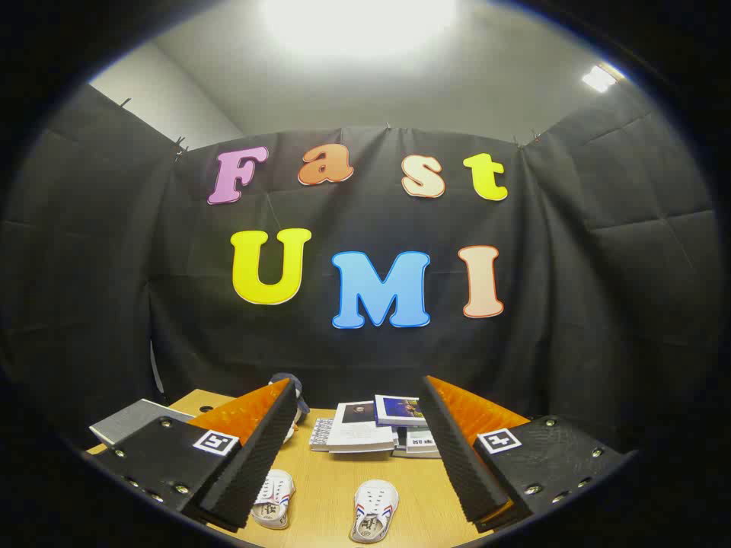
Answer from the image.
The distance between the lens and the surface at (566, 208) is 69.6 cm.
The surface at (193, 181) has a depth from the camera of 98.5 cm.
In camera coordinates, the surface at (556, 277) has a depth of 72.2 cm.
Measured from the camera, the farther of the surface at (400, 421) and the surface at (403, 276) is the surface at (403, 276).
From where the picture was taken, the surface at (217, 353) is about 86.2 cm away.
The scene depth at the surface at (228, 161) is 99.6 cm.
In the real scene, the surface at (400, 421) and the surface at (193, 181) are separated by 146.1 cm, point to point.
From the surface at (556, 277) to the surface at (403, 276) it is 58.2 cm.
